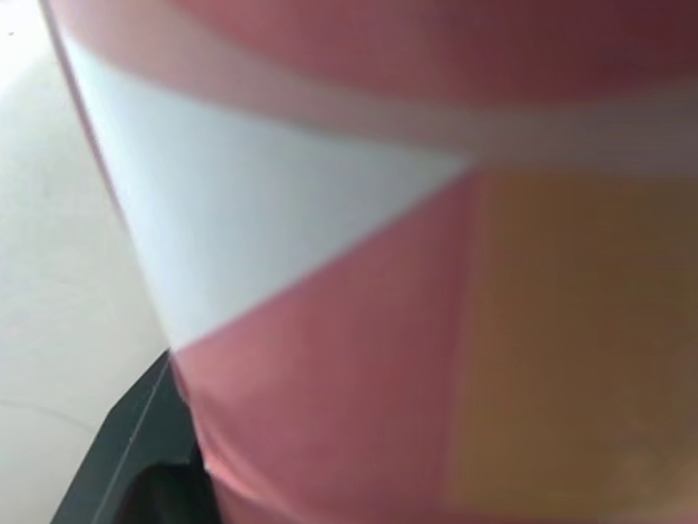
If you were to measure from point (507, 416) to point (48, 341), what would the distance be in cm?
10.8

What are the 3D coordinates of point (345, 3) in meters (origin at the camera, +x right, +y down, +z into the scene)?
(0.000, -0.019, 0.044)

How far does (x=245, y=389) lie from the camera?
0.061 m

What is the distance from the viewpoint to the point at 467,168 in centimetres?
4.6

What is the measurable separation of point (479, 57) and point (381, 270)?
0.061 feet

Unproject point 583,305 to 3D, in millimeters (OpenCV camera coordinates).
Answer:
(19, 4, 47)

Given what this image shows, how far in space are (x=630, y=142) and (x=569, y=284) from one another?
0.012 metres

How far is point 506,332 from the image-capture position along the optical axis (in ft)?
0.160

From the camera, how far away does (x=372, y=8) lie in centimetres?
4.3

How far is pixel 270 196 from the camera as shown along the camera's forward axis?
5.4 cm

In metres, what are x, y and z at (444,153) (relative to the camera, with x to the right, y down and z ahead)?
(0.007, -0.008, 0.046)

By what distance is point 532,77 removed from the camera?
0.042 meters

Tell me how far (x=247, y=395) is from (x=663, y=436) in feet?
0.130

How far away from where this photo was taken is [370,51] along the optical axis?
0.045 m

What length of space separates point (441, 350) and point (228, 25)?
0.032 meters

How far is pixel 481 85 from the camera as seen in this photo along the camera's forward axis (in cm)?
4.3

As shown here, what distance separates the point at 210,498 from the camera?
68 mm
